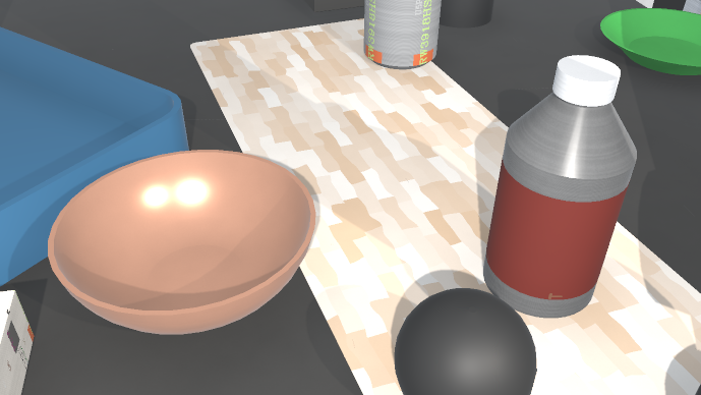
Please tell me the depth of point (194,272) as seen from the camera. 0.399 m
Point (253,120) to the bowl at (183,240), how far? 0.164 m
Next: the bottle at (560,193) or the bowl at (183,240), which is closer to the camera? the bottle
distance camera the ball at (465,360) 0.278 m
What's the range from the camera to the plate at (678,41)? 0.689 m
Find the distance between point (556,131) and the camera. 0.322 m
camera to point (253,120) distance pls 0.554 m
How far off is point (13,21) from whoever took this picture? 0.724 m
